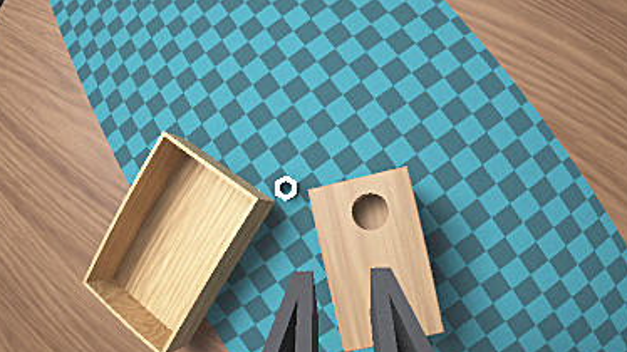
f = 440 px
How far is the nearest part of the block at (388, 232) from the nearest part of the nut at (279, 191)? 0.019 meters
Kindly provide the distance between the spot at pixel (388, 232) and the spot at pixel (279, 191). 0.088 meters
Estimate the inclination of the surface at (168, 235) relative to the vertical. 90°
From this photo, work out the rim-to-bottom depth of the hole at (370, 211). 0.013 meters
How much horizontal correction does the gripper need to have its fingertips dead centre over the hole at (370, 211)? 0.023 meters
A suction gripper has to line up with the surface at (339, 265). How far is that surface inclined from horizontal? 0°
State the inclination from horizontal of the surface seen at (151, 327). 89°
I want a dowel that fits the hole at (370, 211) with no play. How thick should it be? 0.017 meters
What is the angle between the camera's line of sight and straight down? 13°
